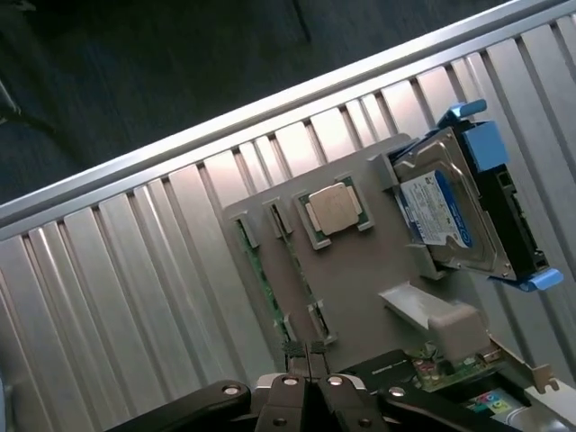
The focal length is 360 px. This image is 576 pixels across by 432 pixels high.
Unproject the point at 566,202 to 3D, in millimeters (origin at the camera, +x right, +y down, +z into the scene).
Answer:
(293, -19, 367)

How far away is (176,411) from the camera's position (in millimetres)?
88

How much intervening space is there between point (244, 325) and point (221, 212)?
0.388ft

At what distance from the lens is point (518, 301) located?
36.3 centimetres

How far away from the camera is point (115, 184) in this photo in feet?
1.213

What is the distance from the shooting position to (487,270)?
234mm

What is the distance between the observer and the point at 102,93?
1.235m

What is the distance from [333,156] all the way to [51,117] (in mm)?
1262

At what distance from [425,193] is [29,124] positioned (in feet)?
4.168

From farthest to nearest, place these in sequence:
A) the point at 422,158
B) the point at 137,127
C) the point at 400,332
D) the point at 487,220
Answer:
the point at 137,127
the point at 400,332
the point at 422,158
the point at 487,220

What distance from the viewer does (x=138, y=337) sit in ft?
1.193

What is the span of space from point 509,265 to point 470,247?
36 mm

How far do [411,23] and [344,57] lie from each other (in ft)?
0.902

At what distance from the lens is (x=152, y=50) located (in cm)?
124.4

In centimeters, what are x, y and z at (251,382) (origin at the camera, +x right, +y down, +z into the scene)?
(-3.6, 16.6, 36.1)

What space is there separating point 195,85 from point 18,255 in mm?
1006

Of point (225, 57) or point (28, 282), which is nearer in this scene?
point (28, 282)

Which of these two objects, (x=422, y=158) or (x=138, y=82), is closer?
(x=422, y=158)

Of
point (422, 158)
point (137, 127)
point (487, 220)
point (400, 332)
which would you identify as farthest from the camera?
point (137, 127)

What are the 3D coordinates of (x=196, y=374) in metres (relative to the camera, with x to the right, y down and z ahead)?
(-0.093, 0.159, 0.363)

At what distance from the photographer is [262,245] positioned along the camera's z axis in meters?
0.359

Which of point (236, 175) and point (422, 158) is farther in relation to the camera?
point (236, 175)

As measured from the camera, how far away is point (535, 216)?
366 mm
